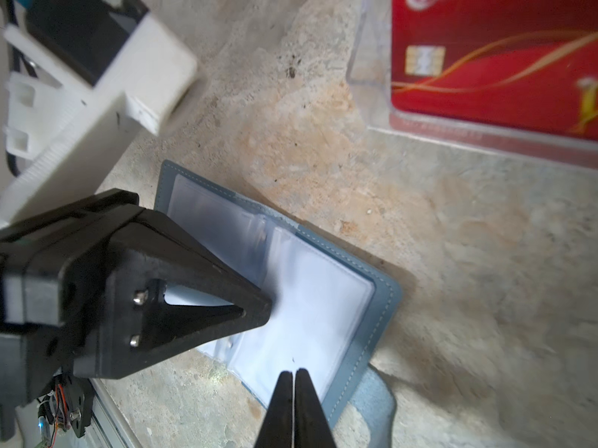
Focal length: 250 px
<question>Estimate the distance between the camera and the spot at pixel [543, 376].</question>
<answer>The distance from the camera to the spot at pixel [543, 376] is 8.6cm.</answer>
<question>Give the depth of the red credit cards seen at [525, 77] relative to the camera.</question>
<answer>The picture puts the red credit cards seen at [525, 77] at a depth of 7.2cm.</answer>
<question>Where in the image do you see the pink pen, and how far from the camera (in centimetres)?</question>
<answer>I can't find the pink pen in this picture.</answer>
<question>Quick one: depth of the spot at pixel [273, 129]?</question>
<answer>The picture puts the spot at pixel [273, 129] at a depth of 14.6cm.</answer>
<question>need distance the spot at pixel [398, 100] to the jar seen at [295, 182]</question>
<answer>This photo doesn't show any jar.</answer>
